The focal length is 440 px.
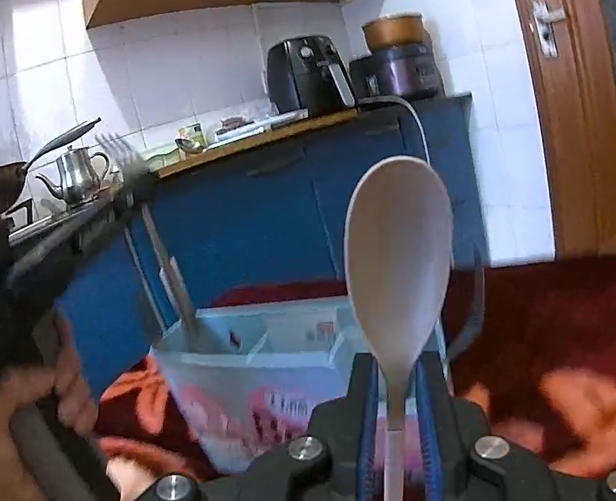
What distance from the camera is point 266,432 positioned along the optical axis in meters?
0.252

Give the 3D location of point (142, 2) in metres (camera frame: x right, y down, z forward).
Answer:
(-0.532, -0.725, 1.080)

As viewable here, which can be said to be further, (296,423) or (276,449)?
(296,423)

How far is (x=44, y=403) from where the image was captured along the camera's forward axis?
17.9 cm

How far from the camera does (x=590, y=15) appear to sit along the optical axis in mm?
932

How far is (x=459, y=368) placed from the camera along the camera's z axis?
32.9cm

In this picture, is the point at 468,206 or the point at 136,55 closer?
the point at 136,55

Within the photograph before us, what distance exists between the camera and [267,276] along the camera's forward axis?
99.2 cm

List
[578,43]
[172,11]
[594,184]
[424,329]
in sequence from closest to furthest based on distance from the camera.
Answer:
[424,329] < [578,43] < [594,184] < [172,11]

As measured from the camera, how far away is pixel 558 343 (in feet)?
1.014

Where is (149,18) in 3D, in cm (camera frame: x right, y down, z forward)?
(-55.5, -74.7, 122.0)

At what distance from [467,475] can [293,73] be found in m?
1.303

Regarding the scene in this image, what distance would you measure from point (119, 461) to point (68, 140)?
0.764 m

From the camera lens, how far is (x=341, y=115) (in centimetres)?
107.0

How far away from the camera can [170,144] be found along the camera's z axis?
1308 mm

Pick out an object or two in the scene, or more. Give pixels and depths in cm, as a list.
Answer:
- cloth-covered table [589, 331]: 30.6 cm

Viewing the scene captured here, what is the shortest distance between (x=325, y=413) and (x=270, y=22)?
1.676 m

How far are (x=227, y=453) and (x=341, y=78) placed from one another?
1164mm
